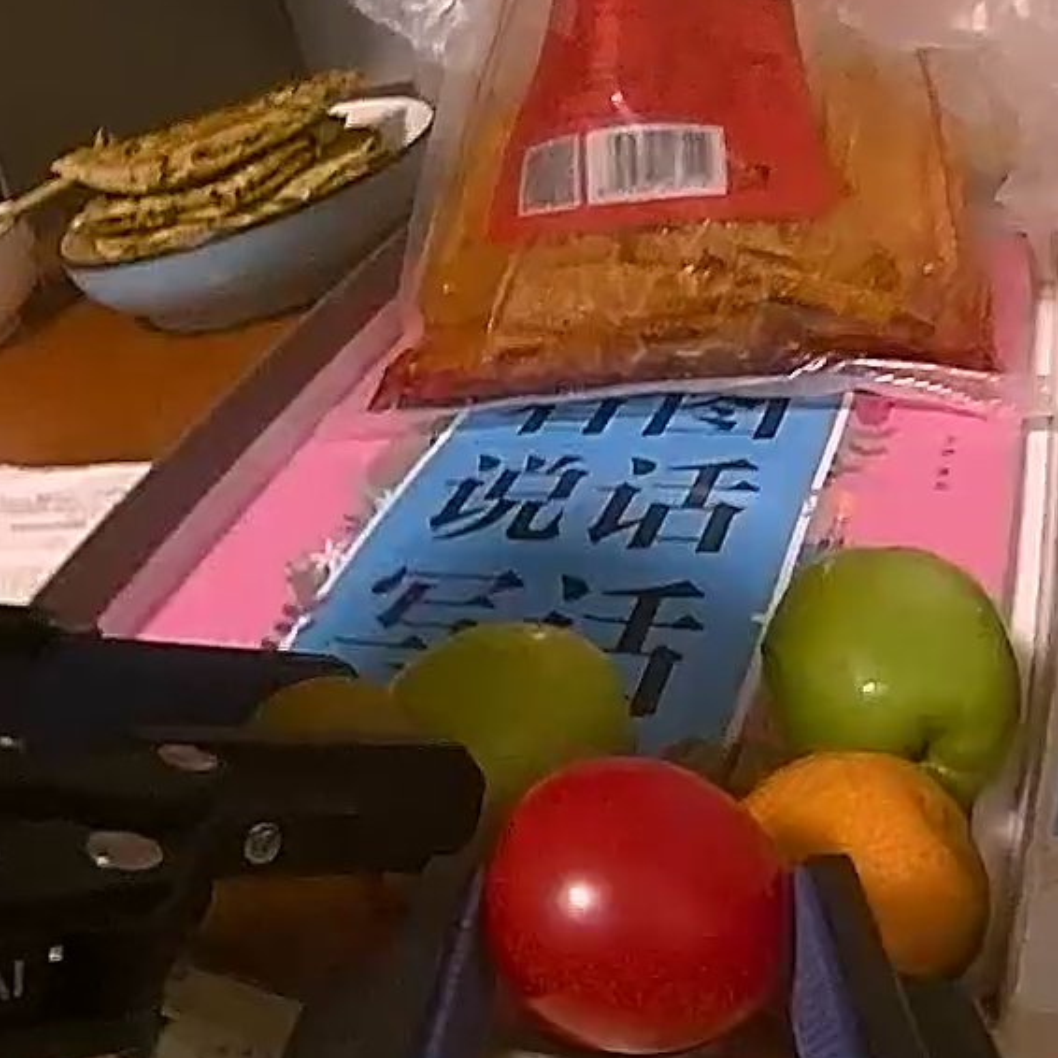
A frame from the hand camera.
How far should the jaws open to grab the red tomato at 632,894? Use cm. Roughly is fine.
3 cm

